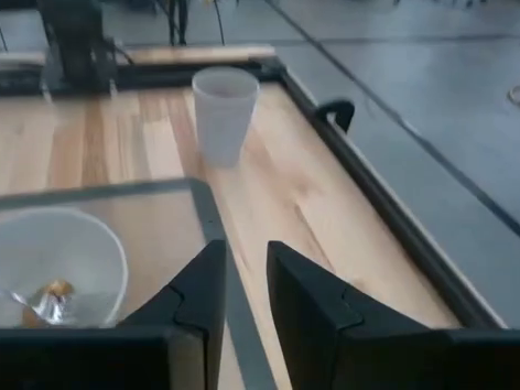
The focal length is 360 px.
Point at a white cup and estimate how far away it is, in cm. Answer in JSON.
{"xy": [226, 109], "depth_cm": 42.6}
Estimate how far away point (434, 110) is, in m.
2.499
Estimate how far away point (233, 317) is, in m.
0.335
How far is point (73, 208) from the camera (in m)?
0.422
